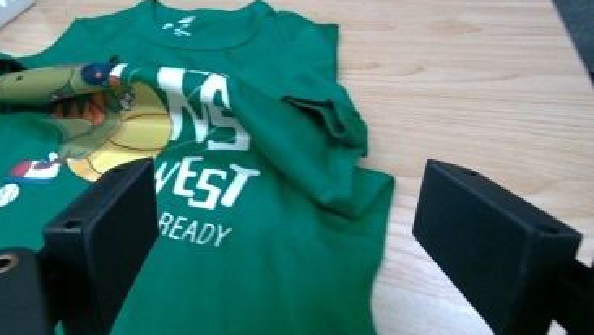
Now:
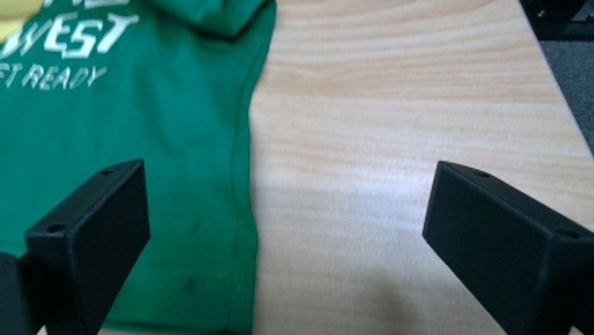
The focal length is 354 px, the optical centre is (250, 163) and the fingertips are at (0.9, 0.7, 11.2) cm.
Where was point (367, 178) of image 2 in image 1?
out of view
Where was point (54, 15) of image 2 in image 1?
[182, 156]
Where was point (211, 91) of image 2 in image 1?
[333, 276]
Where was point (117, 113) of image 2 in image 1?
[243, 283]
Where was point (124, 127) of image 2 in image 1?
[250, 303]
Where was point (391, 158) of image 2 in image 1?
out of view
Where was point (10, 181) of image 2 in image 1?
out of view
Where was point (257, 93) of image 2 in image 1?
[376, 283]
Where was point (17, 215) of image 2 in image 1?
out of view
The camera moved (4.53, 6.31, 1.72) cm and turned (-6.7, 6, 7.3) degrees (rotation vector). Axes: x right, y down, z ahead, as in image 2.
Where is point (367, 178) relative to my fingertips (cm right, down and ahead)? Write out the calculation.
Match in image 1: out of view, so can't triangulate
Depth ~ 13.5 cm
Right of the camera = (x - centre x) * depth / focal length = (367 - 250) * 13.5 / 354 = 4.5 cm
Down from the camera = (y - centre y) * depth / focal length = (178 - 163) * 13.5 / 354 = 0.6 cm
From the fingertips = (right, down, depth) - fingertips = (4.5, 0.6, 13.5) - (0.9, 0.7, 11.2) = (3.6, -0.1, 2.3) cm
Would the fingertips close on that exact spot? no
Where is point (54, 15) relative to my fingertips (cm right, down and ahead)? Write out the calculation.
Match in image 1: (182, 156)
Lens distortion: small
Corrected for the turn = (182, 156) rotated by (6.7, -6, -7.3) degrees = (139, 125)
Disparity in y = 125 - 15 = 110 px
Pixels from centre = 125 - 163 = -38 px
Depth = (focal length * move down - pixels from centre * move ahead) / disparity = (354 * 6.31 - (-38) * 1.72) / 110 = (2233.74 - (-65.36)) / 110 = 2299.1 / 110 = 20.9 cm
Right of the camera = (x - centre x) * depth / focal length = (54 - 250) * 20.9 / 354 = -11.6 cm
Down from the camera = (y - centre y) * depth / focal length = (15 - 163) * 20.9 / 354 = -8.7 cm
From the fingertips = (right, down, depth) - fingertips = (-11.6, -8.7, 20.9) - (0.9, 0.7, 11.2) = (-12.5, -9.4, 9.7) cm
Would the fingertips close on that exact spot? no
